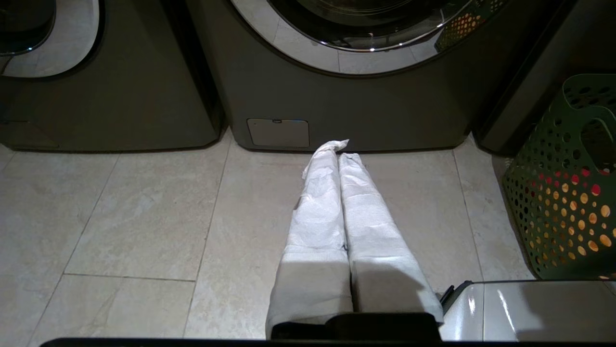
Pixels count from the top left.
[INFO] measured depth of the spot at column 576, row 261 (inches): 22.6
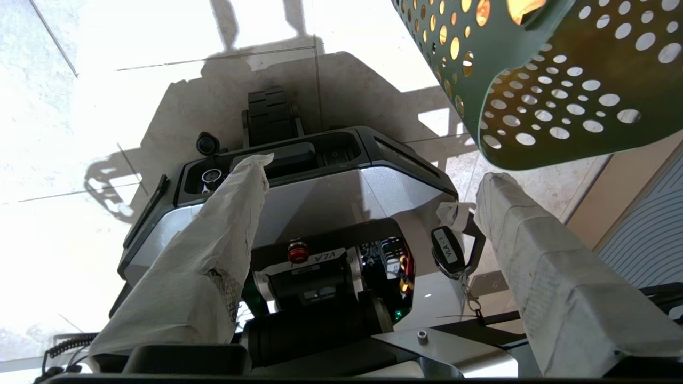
[INFO] measured depth of the spot at column 108, row 81 (inches): 20.2
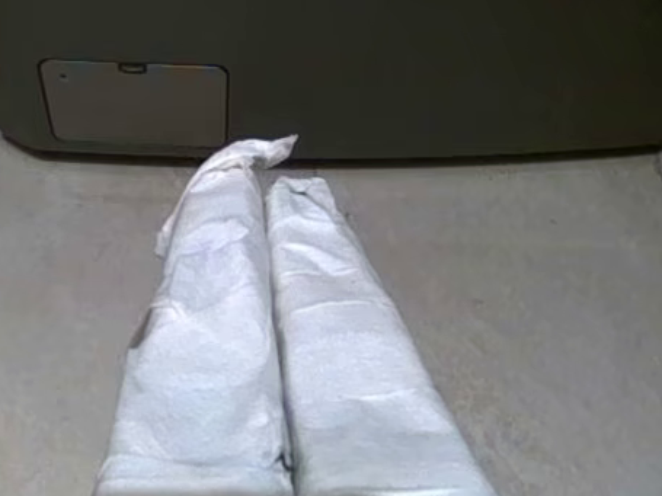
[INFO] measured depth of the spot at column 448, row 264 (inches): 35.0
